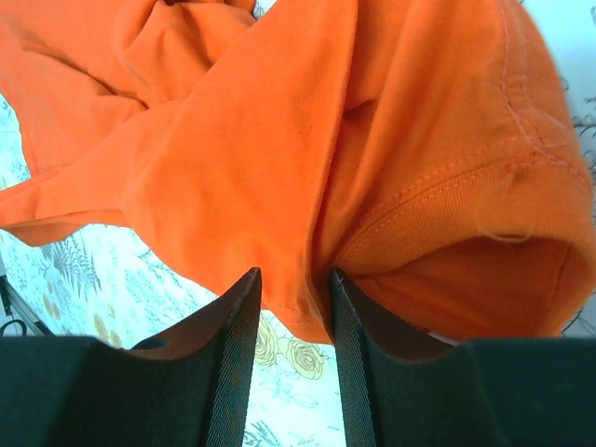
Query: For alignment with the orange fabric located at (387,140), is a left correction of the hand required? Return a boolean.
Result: false
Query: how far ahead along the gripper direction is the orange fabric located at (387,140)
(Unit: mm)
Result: About 25 millimetres along the axis.
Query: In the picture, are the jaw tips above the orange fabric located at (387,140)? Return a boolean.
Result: False.
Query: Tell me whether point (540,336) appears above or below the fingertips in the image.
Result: In the image, point (540,336) is below the fingertips.
